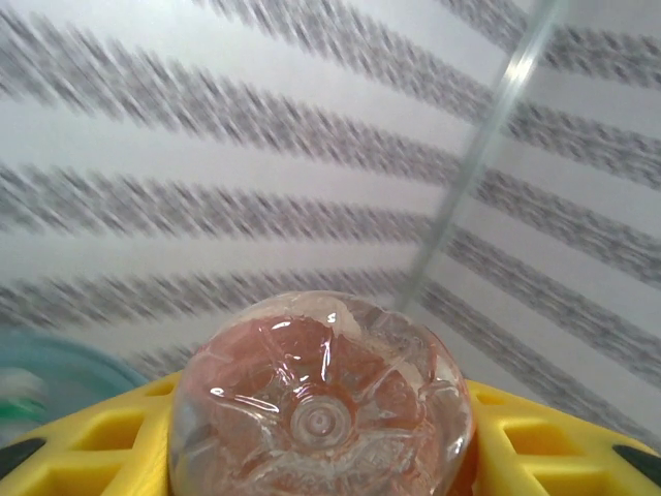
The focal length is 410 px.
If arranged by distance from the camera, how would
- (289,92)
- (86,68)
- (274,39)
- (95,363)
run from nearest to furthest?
1. (95,363)
2. (86,68)
3. (274,39)
4. (289,92)

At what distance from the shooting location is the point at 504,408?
2.98 inches

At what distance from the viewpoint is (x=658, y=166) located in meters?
0.62

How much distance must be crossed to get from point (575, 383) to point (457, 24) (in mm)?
639

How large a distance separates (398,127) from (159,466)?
68.0 cm

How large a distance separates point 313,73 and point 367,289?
0.47m

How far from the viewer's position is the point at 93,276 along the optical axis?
49.2 centimetres

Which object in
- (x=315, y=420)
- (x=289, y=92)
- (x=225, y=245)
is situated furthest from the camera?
(x=225, y=245)

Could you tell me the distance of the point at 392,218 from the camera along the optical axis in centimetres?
79.6

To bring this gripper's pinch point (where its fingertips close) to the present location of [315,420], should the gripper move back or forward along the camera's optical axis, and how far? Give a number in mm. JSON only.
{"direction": "back", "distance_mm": 27}

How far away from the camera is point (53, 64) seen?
14.57 inches

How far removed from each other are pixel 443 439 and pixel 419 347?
1.7cm

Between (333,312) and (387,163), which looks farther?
(387,163)

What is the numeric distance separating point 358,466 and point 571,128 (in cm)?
81.0

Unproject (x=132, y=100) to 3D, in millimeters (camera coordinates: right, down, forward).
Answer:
(-201, -159, 424)

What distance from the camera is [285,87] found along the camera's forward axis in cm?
52.3

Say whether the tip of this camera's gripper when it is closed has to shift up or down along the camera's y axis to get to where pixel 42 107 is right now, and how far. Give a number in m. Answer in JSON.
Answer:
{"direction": "up", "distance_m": 0.170}

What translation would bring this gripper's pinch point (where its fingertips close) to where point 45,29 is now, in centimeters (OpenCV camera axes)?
(-24.6, -23.0, 26.2)

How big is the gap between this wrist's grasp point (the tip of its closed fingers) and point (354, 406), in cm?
2.7

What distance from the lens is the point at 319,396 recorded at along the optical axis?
0.228 feet

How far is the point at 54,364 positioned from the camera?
0.33 meters

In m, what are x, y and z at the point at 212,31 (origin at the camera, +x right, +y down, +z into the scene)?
(-0.121, -0.239, 0.438)

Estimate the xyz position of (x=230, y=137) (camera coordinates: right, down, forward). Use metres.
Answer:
(-0.117, -0.143, 0.512)

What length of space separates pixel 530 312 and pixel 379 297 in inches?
11.97

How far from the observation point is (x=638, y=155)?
0.63m

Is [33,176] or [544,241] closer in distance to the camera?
[33,176]
